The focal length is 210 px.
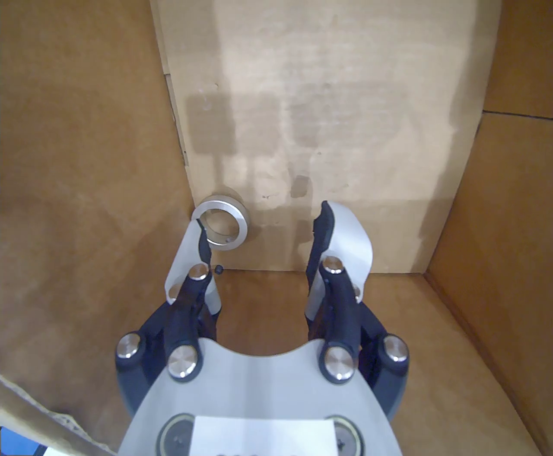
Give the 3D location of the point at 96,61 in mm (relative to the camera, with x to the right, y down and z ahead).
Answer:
(-76, -70, 83)

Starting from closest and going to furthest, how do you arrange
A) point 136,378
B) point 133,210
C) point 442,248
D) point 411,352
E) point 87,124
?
point 136,378 < point 87,124 < point 133,210 < point 411,352 < point 442,248

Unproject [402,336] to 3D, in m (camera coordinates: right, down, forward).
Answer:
(0.097, 0.085, 0.145)

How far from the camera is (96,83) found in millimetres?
85

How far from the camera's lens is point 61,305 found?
7.1 cm

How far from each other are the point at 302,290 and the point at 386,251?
86 millimetres

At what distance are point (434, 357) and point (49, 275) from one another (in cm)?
21.2

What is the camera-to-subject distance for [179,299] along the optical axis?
3.06 inches

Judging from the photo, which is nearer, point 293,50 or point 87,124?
point 87,124

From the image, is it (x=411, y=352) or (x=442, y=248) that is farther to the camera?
(x=442, y=248)

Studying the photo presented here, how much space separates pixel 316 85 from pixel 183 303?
0.14m

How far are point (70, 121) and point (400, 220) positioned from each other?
0.704ft

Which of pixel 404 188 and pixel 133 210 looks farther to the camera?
pixel 404 188

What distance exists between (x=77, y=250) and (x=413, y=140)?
0.657ft

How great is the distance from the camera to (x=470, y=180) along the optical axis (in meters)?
0.14

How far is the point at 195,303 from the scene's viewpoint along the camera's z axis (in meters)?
0.08

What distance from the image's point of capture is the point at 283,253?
199 mm

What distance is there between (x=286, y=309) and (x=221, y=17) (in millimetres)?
209

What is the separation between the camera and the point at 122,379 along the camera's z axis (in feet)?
0.20

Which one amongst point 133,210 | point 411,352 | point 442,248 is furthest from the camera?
point 442,248

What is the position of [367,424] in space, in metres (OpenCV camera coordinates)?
(0.024, 0.049, 0.046)

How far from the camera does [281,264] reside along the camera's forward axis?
0.21 m

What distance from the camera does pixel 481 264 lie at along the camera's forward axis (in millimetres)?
134
